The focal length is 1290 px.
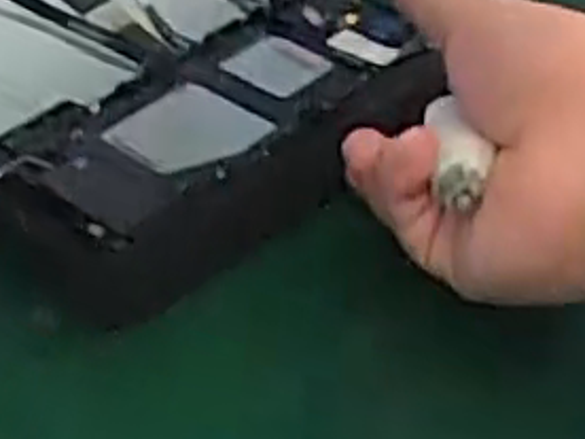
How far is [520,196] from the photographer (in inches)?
12.31

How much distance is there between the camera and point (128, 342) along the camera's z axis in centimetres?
33.9

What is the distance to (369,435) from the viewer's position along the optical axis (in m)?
0.316

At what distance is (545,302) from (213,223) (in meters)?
0.093

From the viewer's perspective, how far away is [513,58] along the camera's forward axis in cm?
32.7

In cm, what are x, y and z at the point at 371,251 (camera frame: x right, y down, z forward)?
(2.1, 0.8, 35.5)

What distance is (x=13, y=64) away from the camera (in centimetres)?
43.1

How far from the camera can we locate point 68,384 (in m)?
0.329

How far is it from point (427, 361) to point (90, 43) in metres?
0.178

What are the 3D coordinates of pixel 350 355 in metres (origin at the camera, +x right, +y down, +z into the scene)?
(0.014, 0.034, 0.328)

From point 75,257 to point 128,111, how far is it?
6.4 cm

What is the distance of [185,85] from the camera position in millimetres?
412

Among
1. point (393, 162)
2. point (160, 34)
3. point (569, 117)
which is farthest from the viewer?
point (160, 34)

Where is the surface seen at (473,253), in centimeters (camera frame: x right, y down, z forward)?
(4.4, 0.8, 32.4)

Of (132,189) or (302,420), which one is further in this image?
(132,189)

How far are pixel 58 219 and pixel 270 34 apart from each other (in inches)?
4.45

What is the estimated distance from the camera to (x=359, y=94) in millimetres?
402

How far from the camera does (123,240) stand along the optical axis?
1.163ft

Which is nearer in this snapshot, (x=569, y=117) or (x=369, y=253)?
(x=569, y=117)

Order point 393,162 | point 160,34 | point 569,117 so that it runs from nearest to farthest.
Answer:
1. point 569,117
2. point 393,162
3. point 160,34

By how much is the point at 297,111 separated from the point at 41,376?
0.391 feet

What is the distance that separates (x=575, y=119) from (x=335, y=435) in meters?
0.095

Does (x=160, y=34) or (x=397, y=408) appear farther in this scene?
(x=160, y=34)
